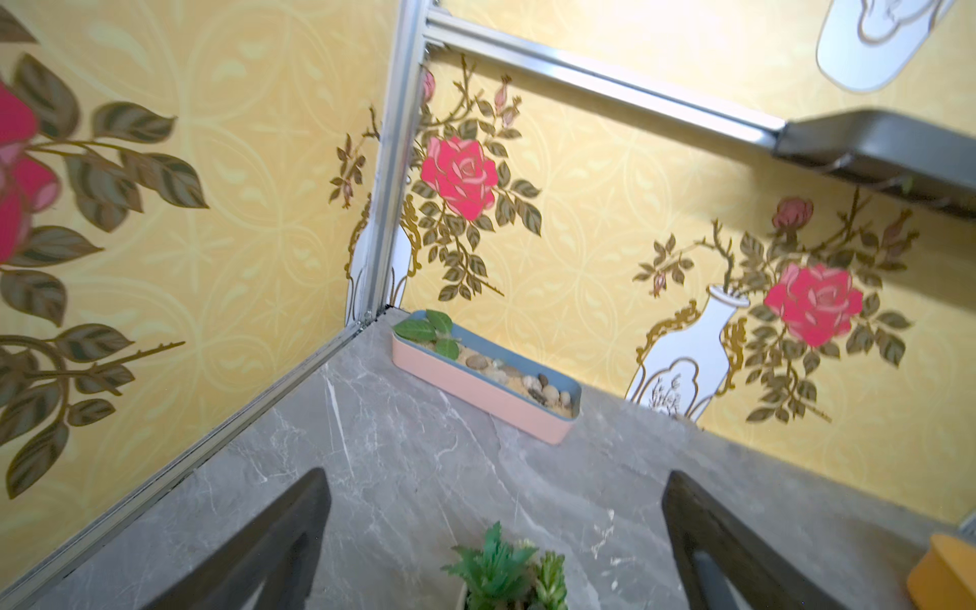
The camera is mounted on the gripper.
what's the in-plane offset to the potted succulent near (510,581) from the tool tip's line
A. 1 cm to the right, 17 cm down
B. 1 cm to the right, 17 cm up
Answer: A. 1 cm to the right, 17 cm down
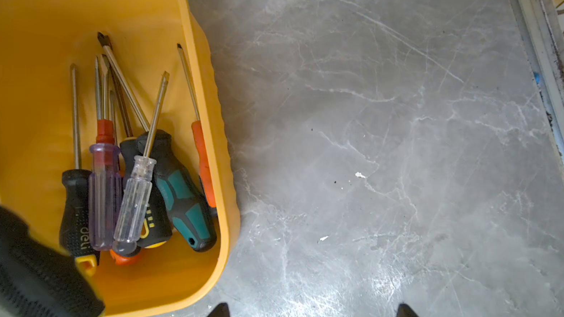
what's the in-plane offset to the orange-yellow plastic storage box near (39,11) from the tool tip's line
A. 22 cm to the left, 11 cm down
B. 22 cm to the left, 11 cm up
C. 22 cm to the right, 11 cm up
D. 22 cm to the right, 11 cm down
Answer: B. 22 cm to the left, 11 cm up
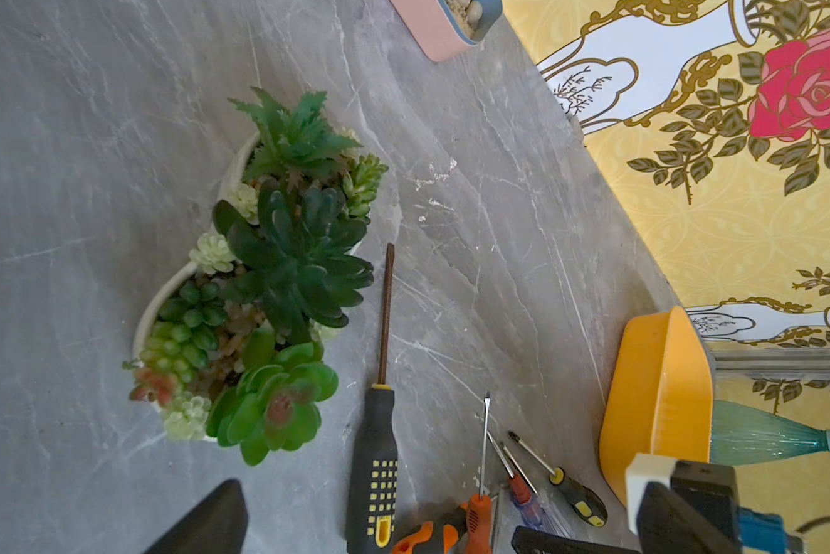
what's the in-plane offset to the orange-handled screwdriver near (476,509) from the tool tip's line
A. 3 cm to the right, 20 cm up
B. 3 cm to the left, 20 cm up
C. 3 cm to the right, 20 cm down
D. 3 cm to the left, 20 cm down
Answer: C. 3 cm to the right, 20 cm down
